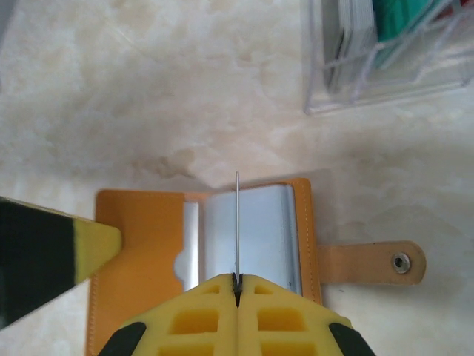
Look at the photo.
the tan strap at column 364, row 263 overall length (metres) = 0.054
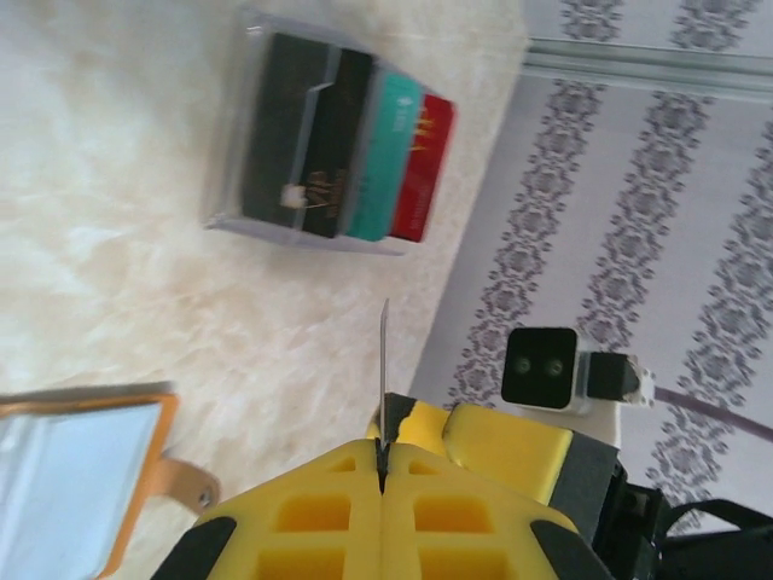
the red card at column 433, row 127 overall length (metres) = 0.085
